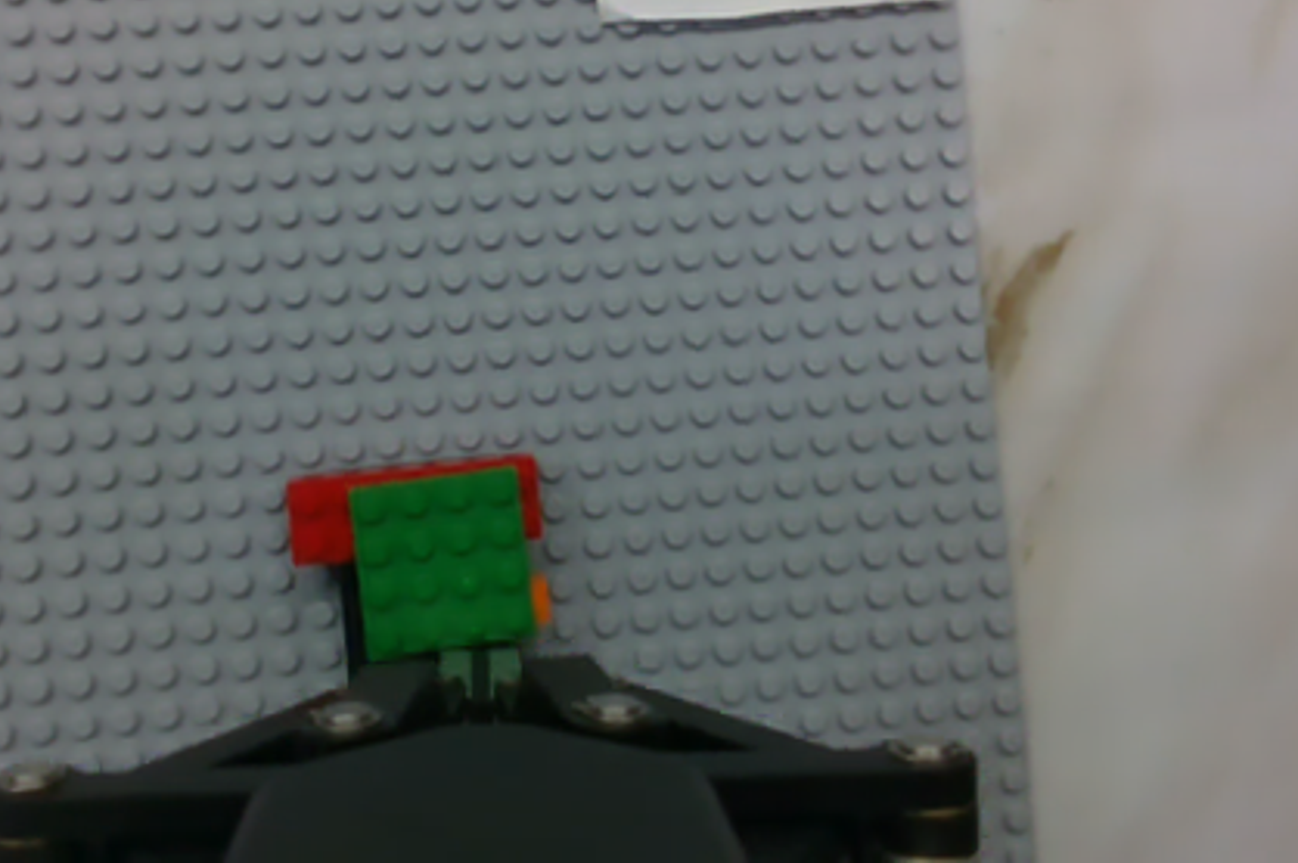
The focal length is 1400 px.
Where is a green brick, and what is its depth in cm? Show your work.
Pixel: (439, 526)
Edges: (357, 575), (526, 552)
Apparent span = √((526 - 357)² + (575 - 552)²) = 171 px
Actual span ≈ 3.2 cm
Distance = focal length · actual span / apparent span = 1400 · 3.2 / 171 = 26.2 cm
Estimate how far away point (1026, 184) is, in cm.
29.0
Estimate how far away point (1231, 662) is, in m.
0.293
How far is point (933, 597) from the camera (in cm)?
28.7
